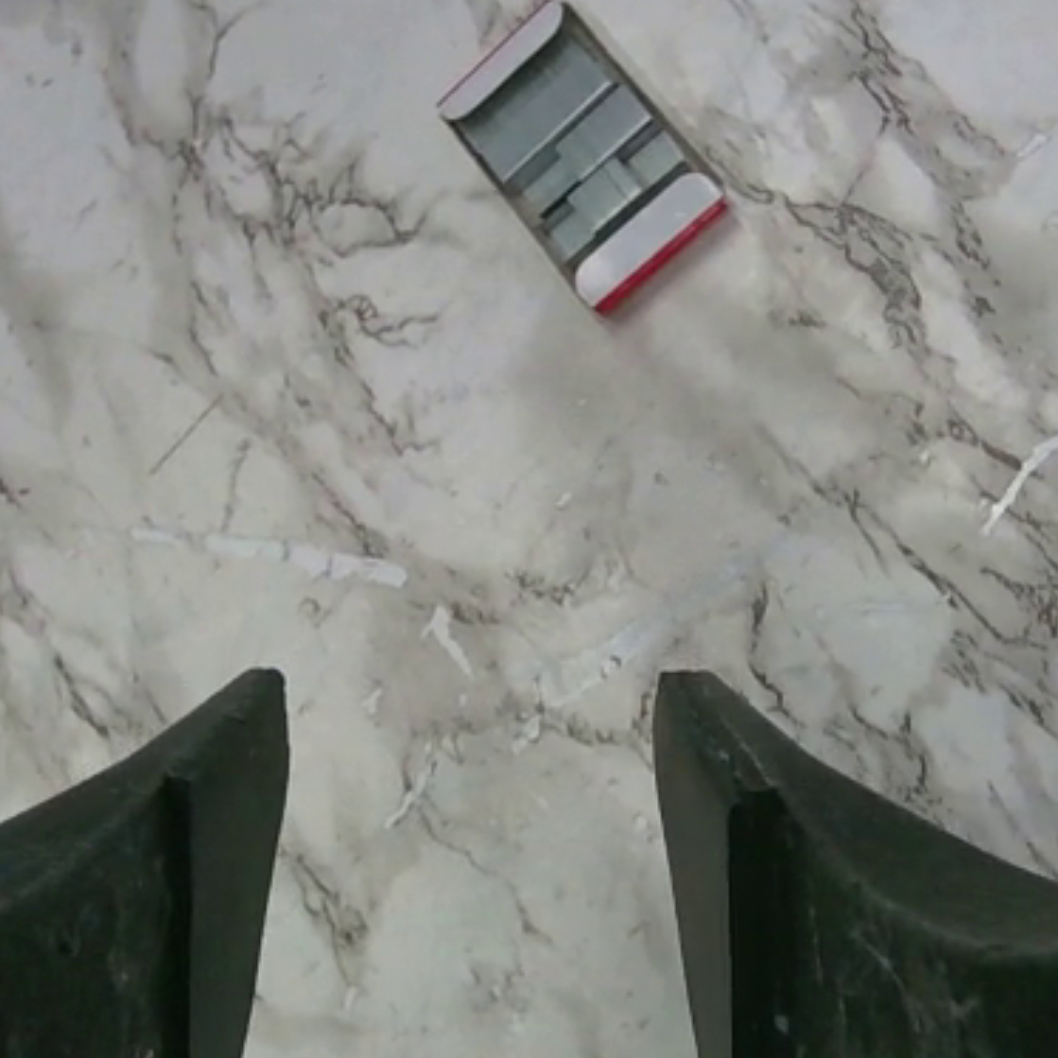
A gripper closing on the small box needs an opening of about 1.6 in.
